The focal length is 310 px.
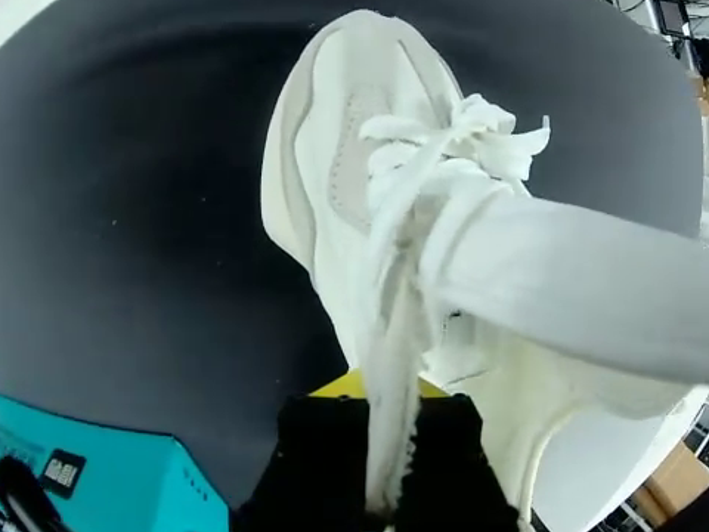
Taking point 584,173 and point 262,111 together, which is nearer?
point 262,111

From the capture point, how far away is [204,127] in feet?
0.52

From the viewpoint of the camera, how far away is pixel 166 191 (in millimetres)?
164

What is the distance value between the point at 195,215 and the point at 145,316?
8.7 cm

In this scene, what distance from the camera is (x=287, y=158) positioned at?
0.483ft

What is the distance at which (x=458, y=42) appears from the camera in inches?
6.44

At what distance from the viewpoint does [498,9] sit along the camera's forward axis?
0.516 ft

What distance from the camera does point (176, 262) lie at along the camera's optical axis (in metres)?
0.18

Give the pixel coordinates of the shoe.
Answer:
[384,201]

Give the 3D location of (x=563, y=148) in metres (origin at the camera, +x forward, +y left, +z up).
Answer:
(0.199, -0.169, 0.095)

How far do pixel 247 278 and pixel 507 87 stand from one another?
224mm

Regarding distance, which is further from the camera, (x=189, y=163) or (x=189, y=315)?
(x=189, y=315)

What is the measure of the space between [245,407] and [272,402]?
0.02 metres

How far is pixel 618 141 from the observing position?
20.7 cm

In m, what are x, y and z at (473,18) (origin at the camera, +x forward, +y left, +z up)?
(0.158, -0.082, 0.178)

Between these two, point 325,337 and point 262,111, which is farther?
point 325,337

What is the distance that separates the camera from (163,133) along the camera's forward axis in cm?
15.4

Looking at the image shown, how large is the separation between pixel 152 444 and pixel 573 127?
18.21 inches
